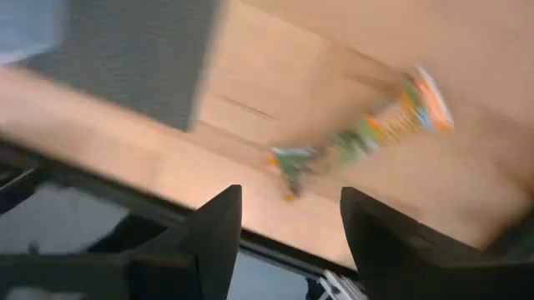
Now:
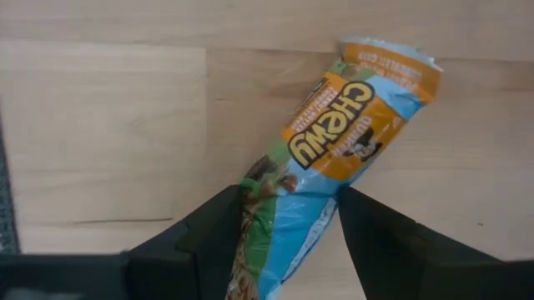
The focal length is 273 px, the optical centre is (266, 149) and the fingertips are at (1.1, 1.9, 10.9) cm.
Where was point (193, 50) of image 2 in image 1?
[318, 37]
